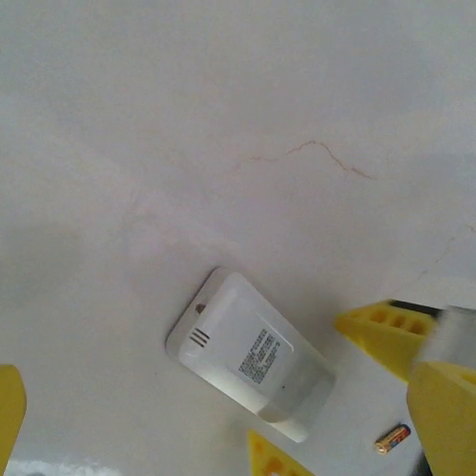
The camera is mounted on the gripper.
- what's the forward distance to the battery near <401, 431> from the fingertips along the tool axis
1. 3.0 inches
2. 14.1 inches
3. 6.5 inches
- 3
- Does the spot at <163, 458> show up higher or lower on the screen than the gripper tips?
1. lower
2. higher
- 1
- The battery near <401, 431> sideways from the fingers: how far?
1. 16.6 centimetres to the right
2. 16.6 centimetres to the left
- 1
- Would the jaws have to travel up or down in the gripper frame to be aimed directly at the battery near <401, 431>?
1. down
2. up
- 1
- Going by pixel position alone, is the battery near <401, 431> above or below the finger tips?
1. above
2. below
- 2
